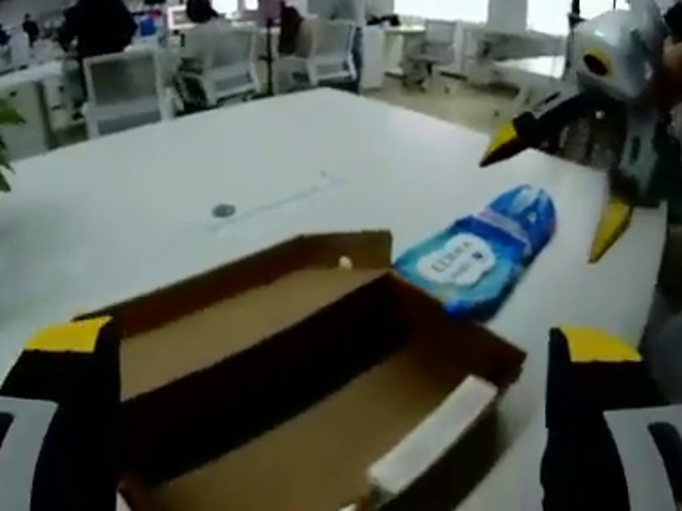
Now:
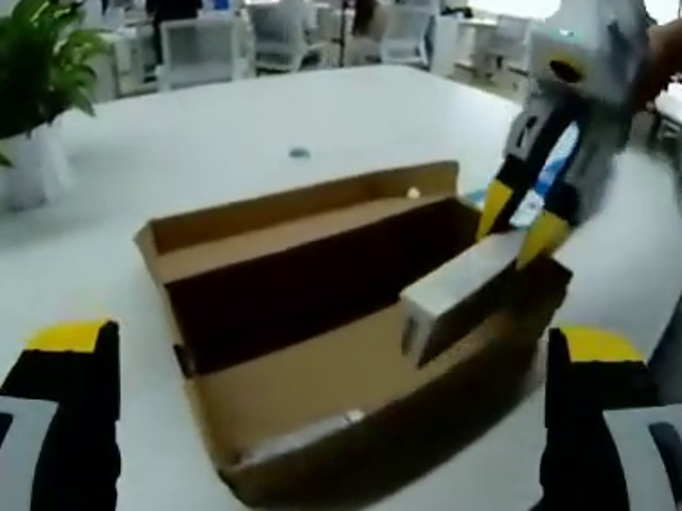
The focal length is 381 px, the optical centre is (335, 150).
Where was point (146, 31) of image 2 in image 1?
[71, 66]
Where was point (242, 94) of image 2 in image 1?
[166, 138]
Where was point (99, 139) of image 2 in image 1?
[23, 207]
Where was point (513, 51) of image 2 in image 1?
[444, 55]
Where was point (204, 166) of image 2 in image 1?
[126, 235]
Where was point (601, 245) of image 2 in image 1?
[553, 284]
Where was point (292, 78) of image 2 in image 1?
[217, 114]
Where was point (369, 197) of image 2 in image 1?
[299, 265]
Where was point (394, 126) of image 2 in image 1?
[324, 166]
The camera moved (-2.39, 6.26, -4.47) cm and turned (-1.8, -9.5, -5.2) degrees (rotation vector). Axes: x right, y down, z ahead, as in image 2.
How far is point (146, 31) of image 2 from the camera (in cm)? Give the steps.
Same point in image 1: (71, 66)
Lens distortion: too large to triangulate
Depth ≈ 259.7 cm
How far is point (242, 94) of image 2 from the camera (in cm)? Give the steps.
Same point in image 1: (166, 138)
Lens distortion: too large to triangulate
Depth ≈ 102.0 cm
